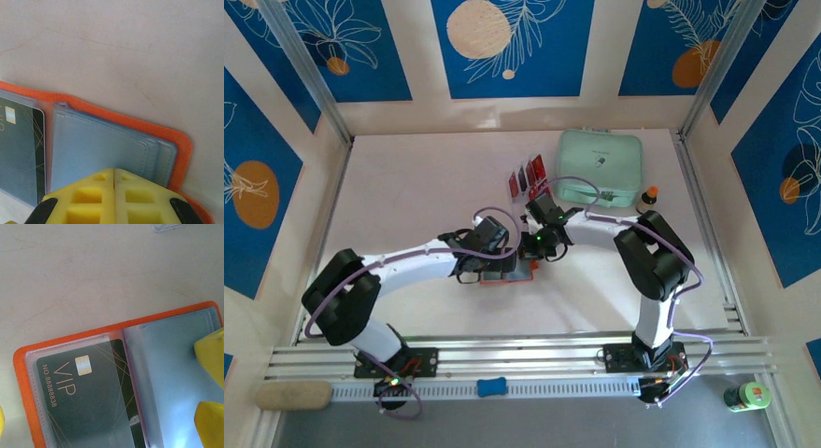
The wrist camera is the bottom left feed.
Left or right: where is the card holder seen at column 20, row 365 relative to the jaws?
left
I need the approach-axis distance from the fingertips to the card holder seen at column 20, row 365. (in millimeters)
33
